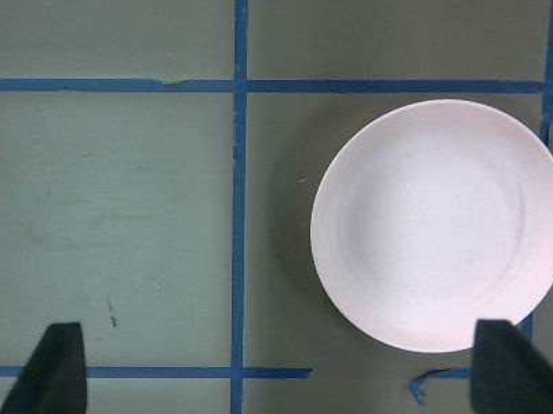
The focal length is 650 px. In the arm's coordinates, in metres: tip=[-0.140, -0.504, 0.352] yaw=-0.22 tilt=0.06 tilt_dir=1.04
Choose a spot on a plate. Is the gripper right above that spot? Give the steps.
Plate: at (441, 217)
Spot straight below the gripper: (247, 165)
Offset right in the picture ≈ 0.153 m
Offset up in the picture ≈ -0.043 m
Picture right, in the arm's axes = (cos(yaw), sin(yaw)) = (cos(-0.22), sin(-0.22)) = (0.976, -0.218)
Picture up, in the arm's axes = (-sin(yaw), cos(yaw)) = (0.218, 0.976)
Move = offset right × picture right + offset up × picture up = 0.153 × (0.976, -0.218) + (-0.043) × (0.218, 0.976) = (0.140, -0.075) m
New position = tip + move = (-0.140, -0.504) + (0.140, -0.075) = (0.000, -0.579) m
Length of the move = √(0.140² + (-0.075)²) = 0.159 m
Lined up (within 0.02 m)? 0.159 ≥ 0.02, so no
